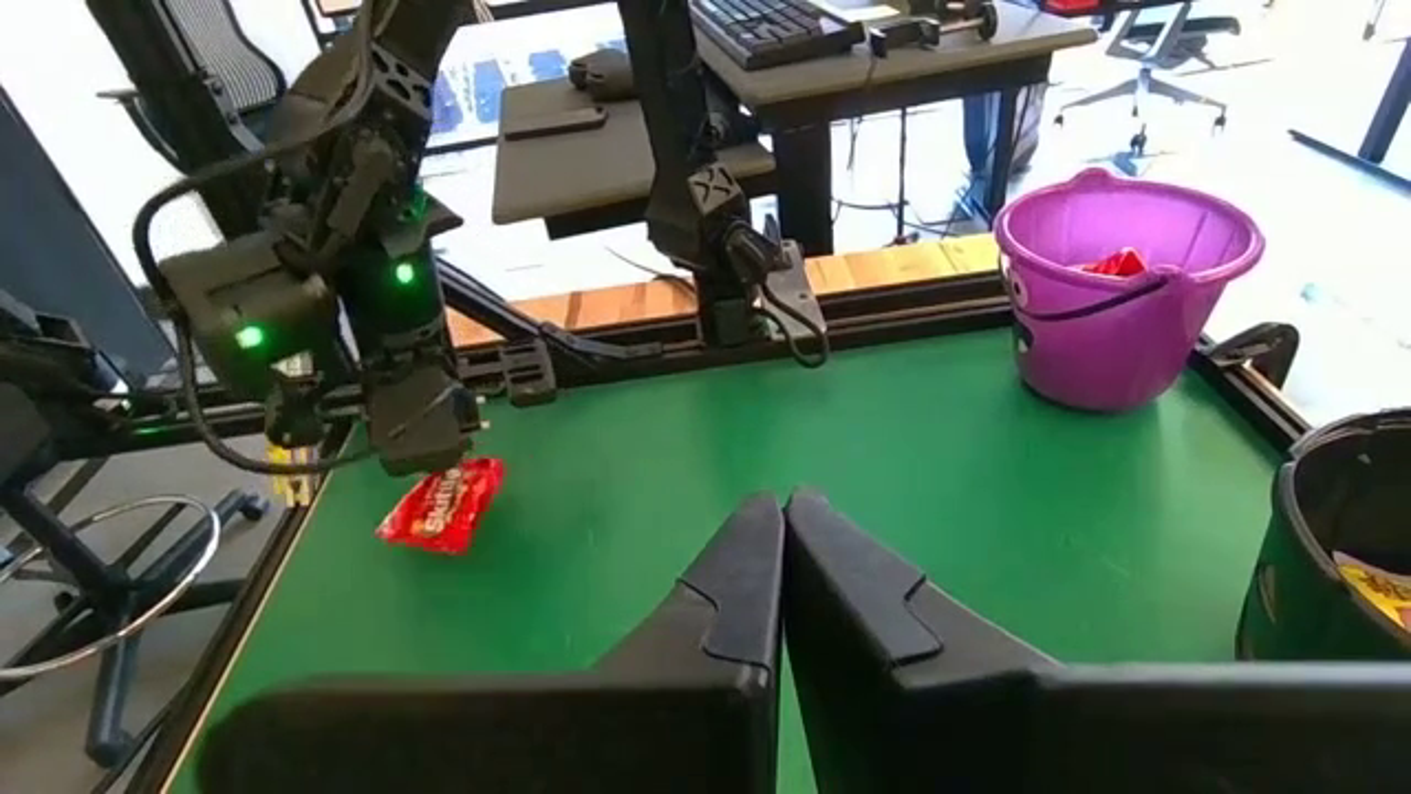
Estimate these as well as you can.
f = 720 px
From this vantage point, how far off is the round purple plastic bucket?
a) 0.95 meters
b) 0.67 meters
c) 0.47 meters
c

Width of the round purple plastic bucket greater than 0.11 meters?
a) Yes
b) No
a

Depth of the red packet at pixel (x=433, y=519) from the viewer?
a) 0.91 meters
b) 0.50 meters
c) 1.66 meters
b

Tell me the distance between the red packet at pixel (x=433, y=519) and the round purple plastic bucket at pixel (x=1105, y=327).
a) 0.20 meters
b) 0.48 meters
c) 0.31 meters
b

